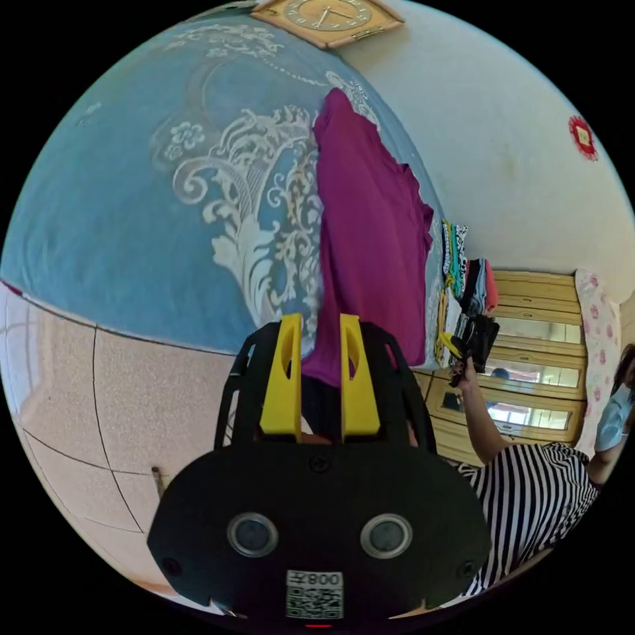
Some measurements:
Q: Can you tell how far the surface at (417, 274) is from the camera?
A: 53.0 cm
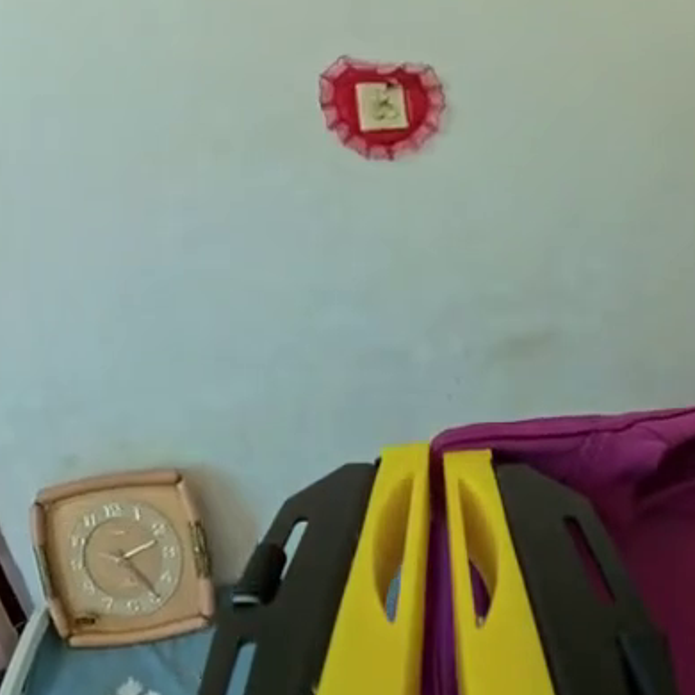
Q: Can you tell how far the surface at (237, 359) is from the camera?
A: 109.2 cm
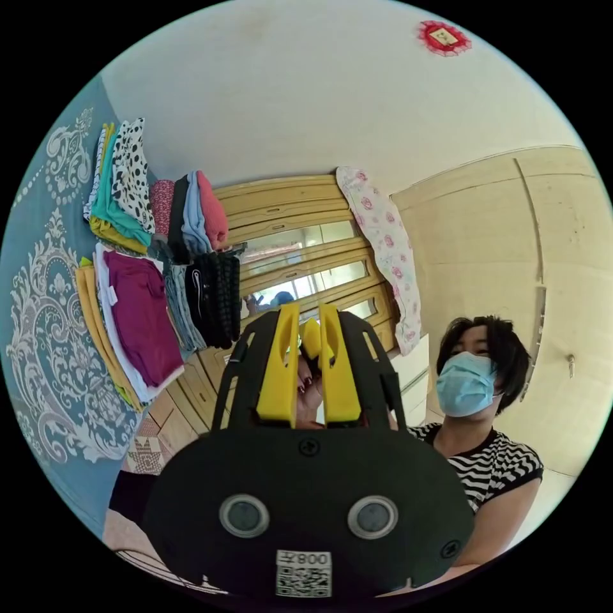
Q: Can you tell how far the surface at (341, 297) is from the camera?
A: 156.2 cm
